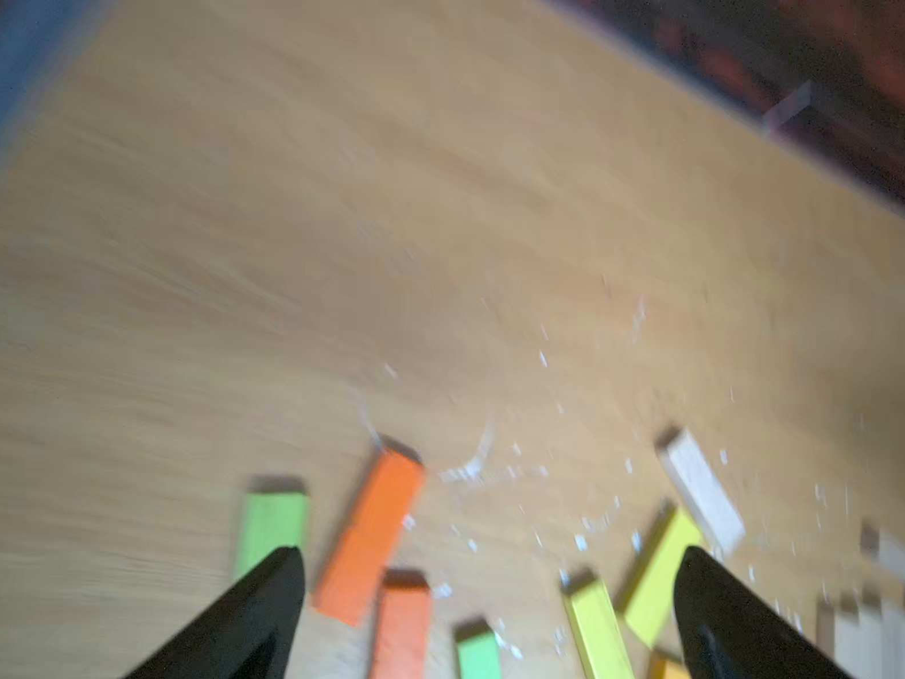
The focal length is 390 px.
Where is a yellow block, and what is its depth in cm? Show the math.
Pixel: (595, 627)
Edge pixels: (576, 645), (620, 631)
Apparent size = sqrt((620 - 576)^2 + (645 - 631)^2) = 46 px
True size ≈ 3.2 cm
Depth = focal length * true size / apparent size = 390 * 3.2 / 46 = 27.1 cm
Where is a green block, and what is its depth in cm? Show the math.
Pixel: (274, 527)
Edge pixels: (242, 531), (304, 541)
Apparent size = sqrt((304 - 242)^2 + (541 - 531)^2) = 63 px
True size ≈ 3.3 cm
Depth = focal length * true size / apparent size = 390 * 3.3 / 63 = 20.4 cm
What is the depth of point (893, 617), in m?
0.35
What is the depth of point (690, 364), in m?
0.36
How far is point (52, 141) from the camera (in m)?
0.23
